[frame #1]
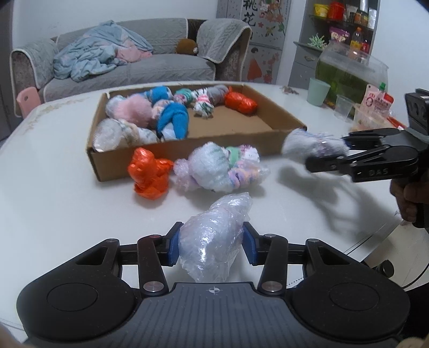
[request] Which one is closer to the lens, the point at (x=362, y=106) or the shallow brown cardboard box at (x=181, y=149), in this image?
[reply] shallow brown cardboard box at (x=181, y=149)
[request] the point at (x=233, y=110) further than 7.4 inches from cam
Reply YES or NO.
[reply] YES.
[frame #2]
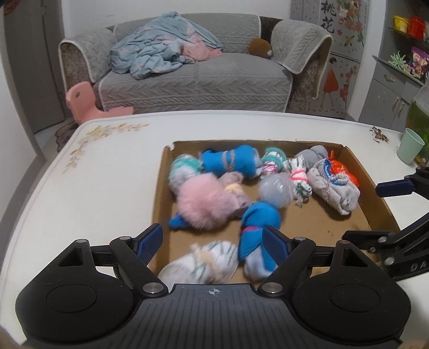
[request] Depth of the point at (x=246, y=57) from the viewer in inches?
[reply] 48.3
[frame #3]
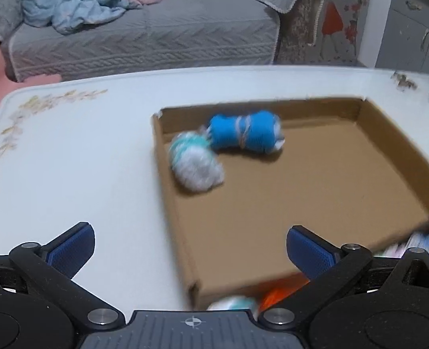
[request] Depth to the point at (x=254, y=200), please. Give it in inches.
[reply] 12.5
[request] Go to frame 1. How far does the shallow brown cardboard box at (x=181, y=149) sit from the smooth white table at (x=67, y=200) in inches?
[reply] 6.2
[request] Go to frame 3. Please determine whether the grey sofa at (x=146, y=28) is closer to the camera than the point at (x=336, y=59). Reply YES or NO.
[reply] YES.
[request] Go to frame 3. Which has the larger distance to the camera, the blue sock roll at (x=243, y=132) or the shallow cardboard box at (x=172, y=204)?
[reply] blue sock roll
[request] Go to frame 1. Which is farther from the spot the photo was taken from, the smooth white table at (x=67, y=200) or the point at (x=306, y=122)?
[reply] point at (x=306, y=122)
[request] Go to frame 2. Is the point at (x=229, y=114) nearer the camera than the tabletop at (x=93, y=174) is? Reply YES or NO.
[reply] NO.
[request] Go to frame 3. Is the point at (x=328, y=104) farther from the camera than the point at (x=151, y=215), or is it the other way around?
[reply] point at (x=328, y=104)
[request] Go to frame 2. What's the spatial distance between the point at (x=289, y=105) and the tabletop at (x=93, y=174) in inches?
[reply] 47.4
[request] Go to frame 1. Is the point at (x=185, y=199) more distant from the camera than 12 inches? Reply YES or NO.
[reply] NO.
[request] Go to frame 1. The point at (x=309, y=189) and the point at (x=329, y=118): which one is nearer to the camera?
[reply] point at (x=309, y=189)
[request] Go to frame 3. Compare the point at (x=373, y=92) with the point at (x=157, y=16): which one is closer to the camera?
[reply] point at (x=373, y=92)
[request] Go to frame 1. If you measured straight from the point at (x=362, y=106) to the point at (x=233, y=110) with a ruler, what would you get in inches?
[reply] 16.3
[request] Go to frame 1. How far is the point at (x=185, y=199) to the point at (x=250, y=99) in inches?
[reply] 11.2
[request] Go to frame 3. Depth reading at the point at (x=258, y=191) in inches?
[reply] 12.9
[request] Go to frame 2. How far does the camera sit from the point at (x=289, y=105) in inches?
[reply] 47.0
